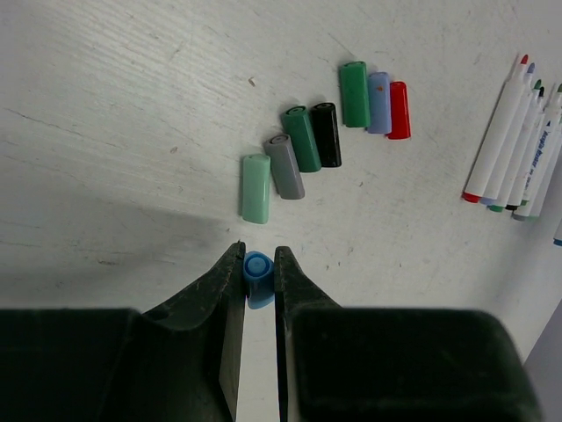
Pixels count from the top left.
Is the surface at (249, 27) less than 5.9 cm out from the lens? no
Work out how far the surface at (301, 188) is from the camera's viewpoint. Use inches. 6.6 in
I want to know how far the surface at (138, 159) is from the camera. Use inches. 5.1 in
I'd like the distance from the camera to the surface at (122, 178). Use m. 0.130 m
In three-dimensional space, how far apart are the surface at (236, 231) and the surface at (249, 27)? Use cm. 8.9 cm
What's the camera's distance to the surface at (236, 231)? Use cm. 16.8 cm
